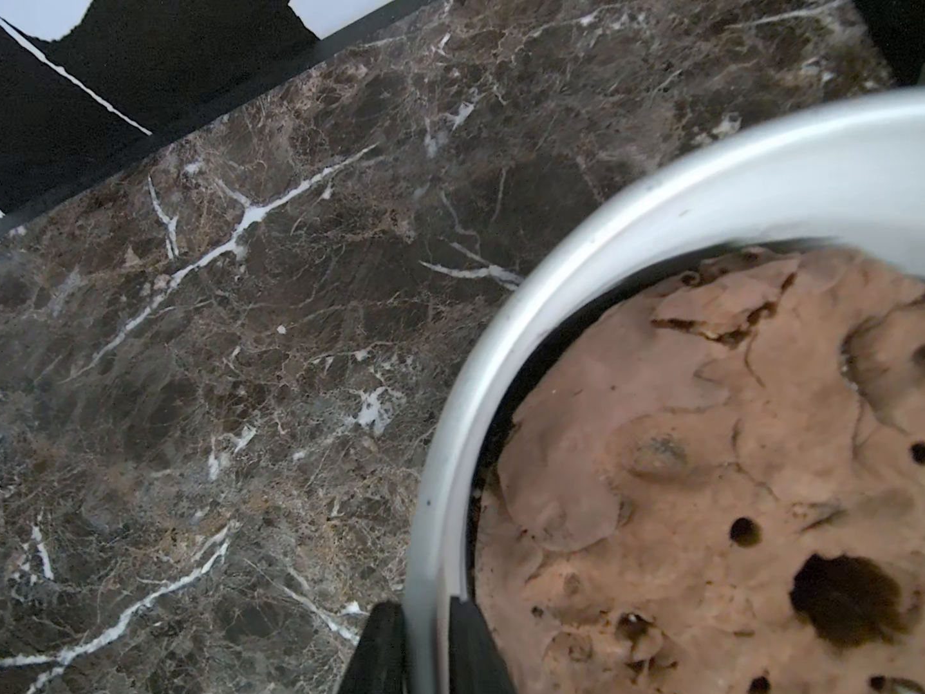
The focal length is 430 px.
| TCP delta to the lumpy brown mound | 3.2 inches to the right / 0.5 inches up / 0.5 inches forward |
